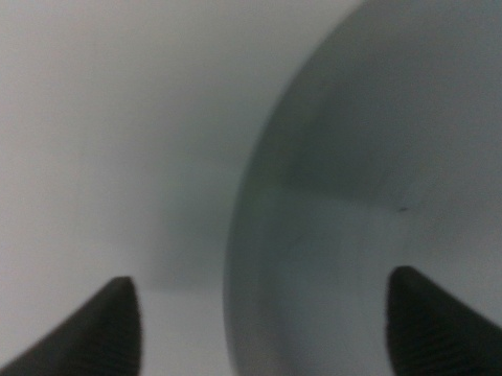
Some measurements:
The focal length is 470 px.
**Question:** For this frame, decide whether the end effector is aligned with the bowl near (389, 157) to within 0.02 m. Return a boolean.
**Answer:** False

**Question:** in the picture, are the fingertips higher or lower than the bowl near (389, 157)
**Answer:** Lower

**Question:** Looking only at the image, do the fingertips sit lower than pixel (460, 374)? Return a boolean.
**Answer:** False

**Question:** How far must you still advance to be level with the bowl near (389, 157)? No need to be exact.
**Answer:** Approximately 0.04 m

